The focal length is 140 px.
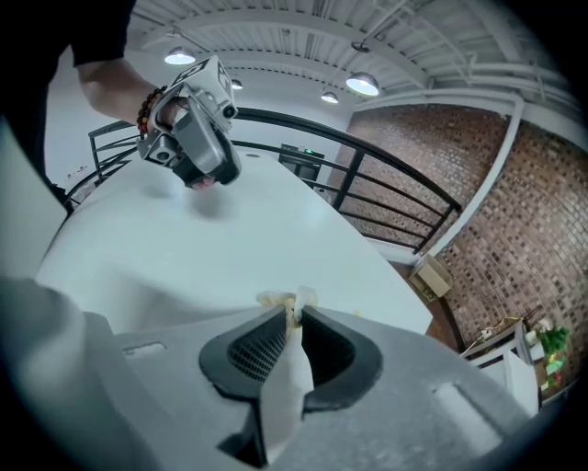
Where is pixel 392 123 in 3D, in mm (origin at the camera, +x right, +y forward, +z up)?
(2329, 2313, 2708)

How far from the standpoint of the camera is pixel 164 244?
0.447 feet

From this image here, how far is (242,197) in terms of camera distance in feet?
0.83

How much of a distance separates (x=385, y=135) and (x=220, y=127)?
409.3cm

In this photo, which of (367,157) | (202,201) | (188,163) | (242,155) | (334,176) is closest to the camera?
(188,163)

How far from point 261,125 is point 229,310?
19.899 ft

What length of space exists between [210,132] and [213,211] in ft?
0.41

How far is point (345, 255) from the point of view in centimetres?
20.5

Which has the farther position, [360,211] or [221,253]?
[360,211]

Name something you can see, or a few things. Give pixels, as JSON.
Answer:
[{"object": "tissue", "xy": [295, 300]}]

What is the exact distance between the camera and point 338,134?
76.6 cm

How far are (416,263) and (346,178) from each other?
157.4cm

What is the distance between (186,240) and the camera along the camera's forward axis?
150 mm

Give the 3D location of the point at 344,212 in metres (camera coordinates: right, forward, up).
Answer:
(0.460, 1.223, 0.236)

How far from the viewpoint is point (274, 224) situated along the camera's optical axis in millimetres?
217

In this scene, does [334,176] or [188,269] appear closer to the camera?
[188,269]

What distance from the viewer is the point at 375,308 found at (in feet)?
0.47

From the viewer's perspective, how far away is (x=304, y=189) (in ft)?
1.18
